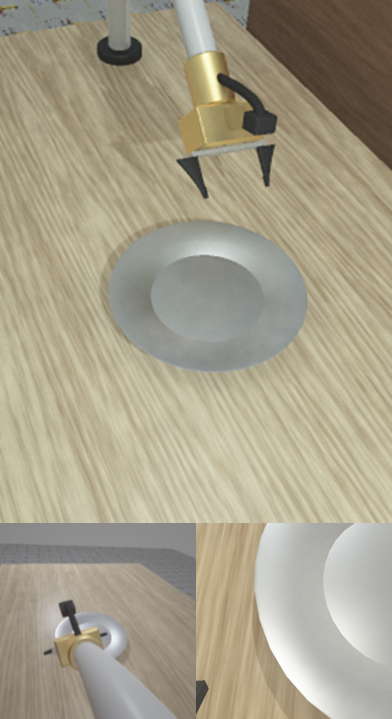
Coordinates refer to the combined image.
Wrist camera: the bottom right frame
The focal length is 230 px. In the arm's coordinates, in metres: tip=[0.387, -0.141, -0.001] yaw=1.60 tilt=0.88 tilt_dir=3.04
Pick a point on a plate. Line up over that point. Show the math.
Plate: at (383, 614)
Going straight down, the gripper lands at: (307, 679)
Error right in the image ≈ 0.068 m
Error up in the image ≈ 0.056 m
Image right, in the arm's axes = (cos(yaw), sin(yaw)) = (cos(1.60), sin(1.60)) = (-0.029, 1.000)
Image up, in the arm's axes = (-sin(yaw), cos(yaw)) = (-1.000, -0.029)
Move = error right * image right + error up * image up = 0.068 * (-0.029, 1.000) + 0.056 * (-1.000, -0.029) = (-0.058, 0.066) m
Goal = tip + move = (0.387, -0.141) + (-0.058, 0.066) = (0.329, -0.075) m
Length of the move = sqrt((-0.058)^2 + 0.066^2) = 0.088 m
Lined up before the move (within 0.02 m)? 0.088 >= 0.02, so no
